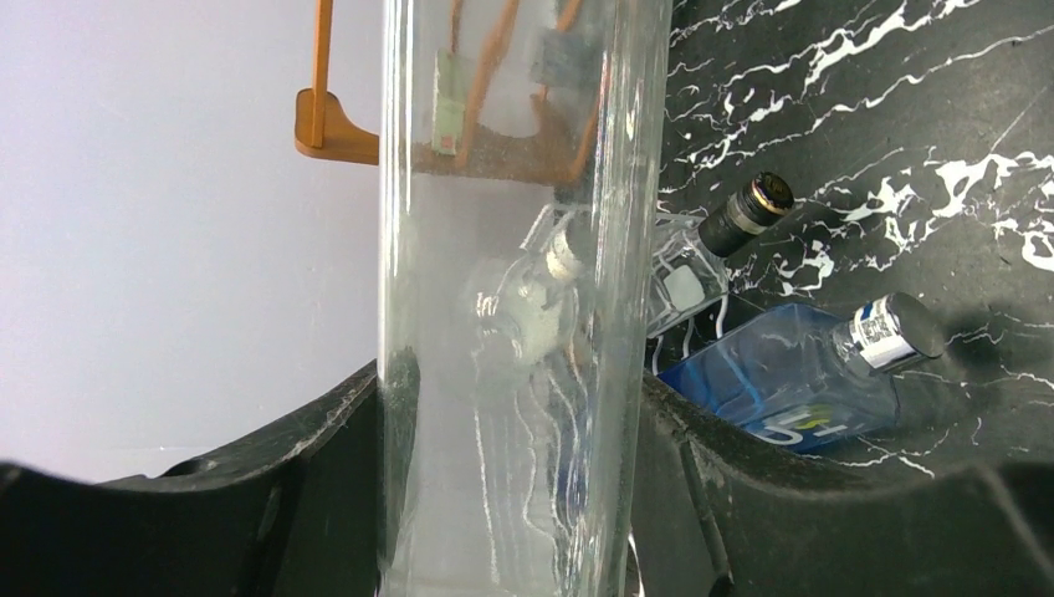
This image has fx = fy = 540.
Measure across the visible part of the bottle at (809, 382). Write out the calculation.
True span ≈ 7.9 cm
Edge pixels: (785, 304), (827, 441)
Apparent span = √((827 - 785)² + (441 - 304)²) = 143 px
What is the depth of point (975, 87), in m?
0.26
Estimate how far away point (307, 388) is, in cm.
62.0
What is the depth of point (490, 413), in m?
0.10
